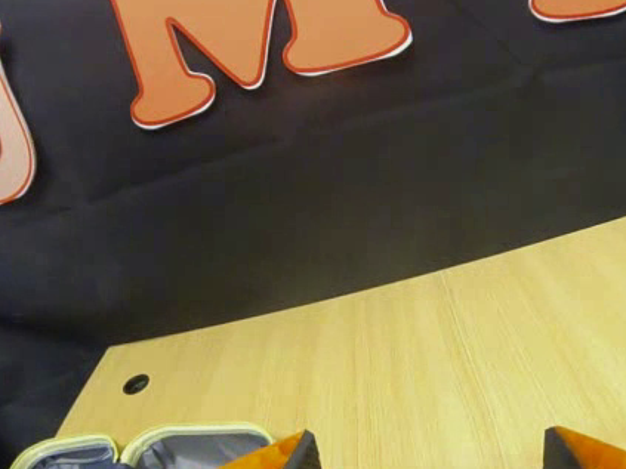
Prompt: Find the distance between pixel x=98, y=351 and the camera.
Response: 84.2cm

Prompt: Find the distance between pixel x=301, y=268 and the camera.
Response: 72.8cm

Prompt: Find the distance between pixel x=193, y=104 and the camera.
Response: 57.7cm

Prompt: Find the distance between pixel x=151, y=105 and the camera.
Response: 57.8cm

Prompt: Find the distance between pixel x=500, y=12 and the camera.
Response: 48.8cm

Prompt: Find the distance between pixel x=135, y=389 and the camera.
Response: 71.6cm

Prompt: How far is pixel x=304, y=401 to pixel x=151, y=105?
Response: 47.0cm

